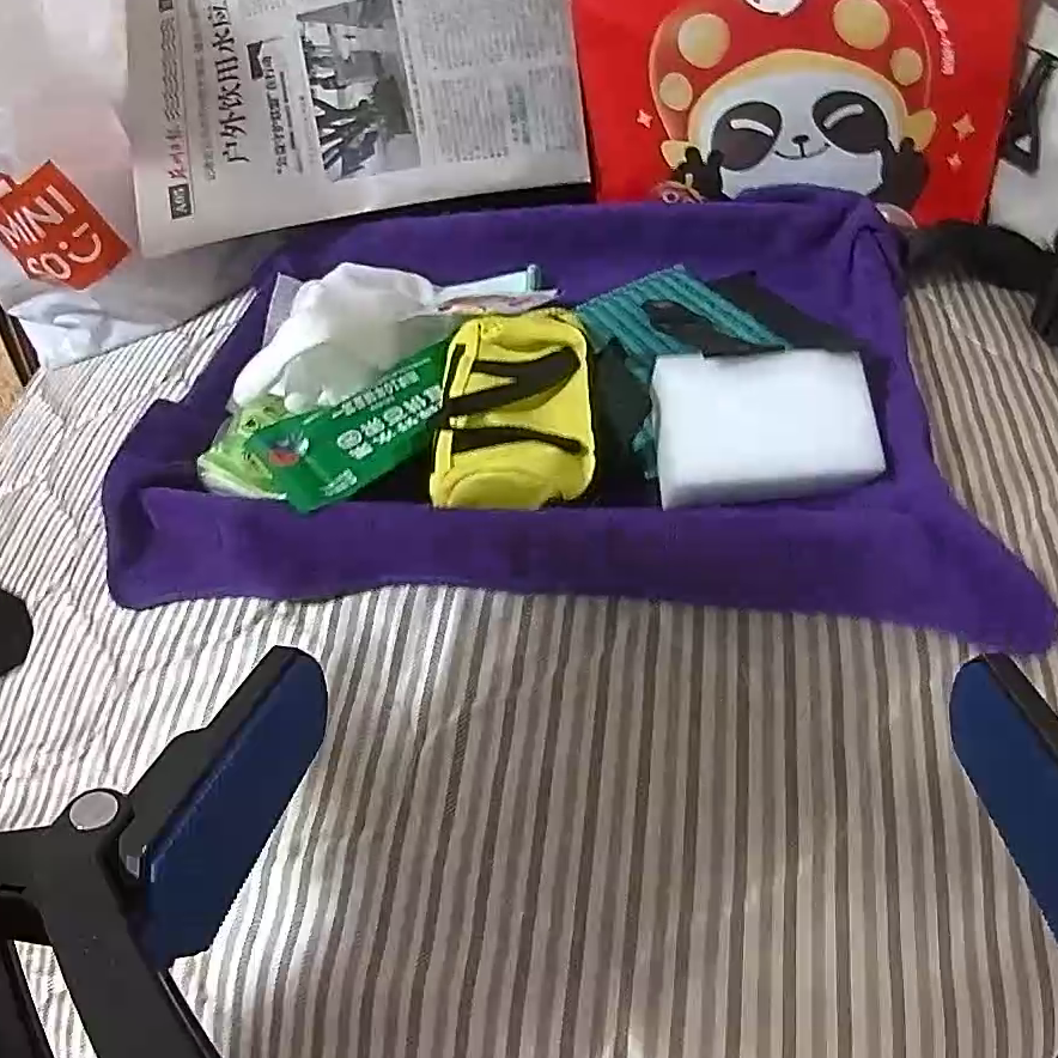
**Say which is nearer to the lens: the purple towel at pixel [894, 549] or the yellow pouch.
A. the yellow pouch
B. the purple towel**
B.

**Estimate the camera's range to the green packet at pixel [341, 447].
A. 113 centimetres
B. 46 centimetres
C. 29 centimetres
D. 72 centimetres**
C.

**gripper aperture needed for the yellow pouch?
A. 6 centimetres
B. 4 centimetres
C. 9 centimetres
D. 3 centimetres**
A.

